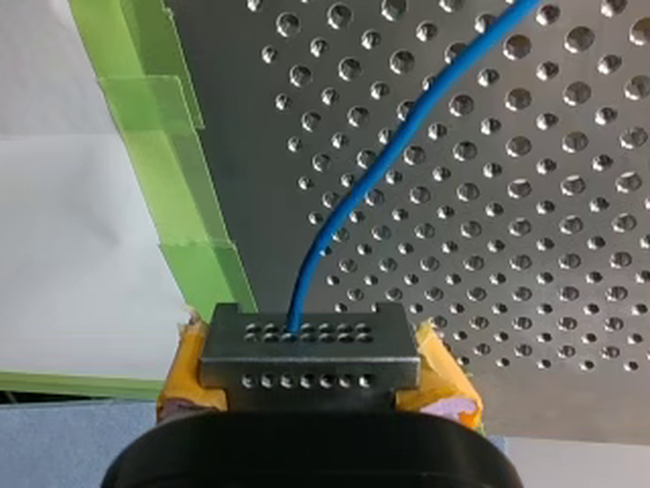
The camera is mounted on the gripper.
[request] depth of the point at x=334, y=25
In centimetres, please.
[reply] 23 cm
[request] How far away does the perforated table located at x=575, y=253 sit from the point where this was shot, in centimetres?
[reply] 28 cm
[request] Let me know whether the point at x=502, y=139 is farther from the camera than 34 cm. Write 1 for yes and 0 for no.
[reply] 0
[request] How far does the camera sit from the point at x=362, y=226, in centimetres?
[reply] 30 cm
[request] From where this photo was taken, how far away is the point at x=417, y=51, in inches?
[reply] 9 in
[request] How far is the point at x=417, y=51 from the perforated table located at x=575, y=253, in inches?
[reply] 5 in
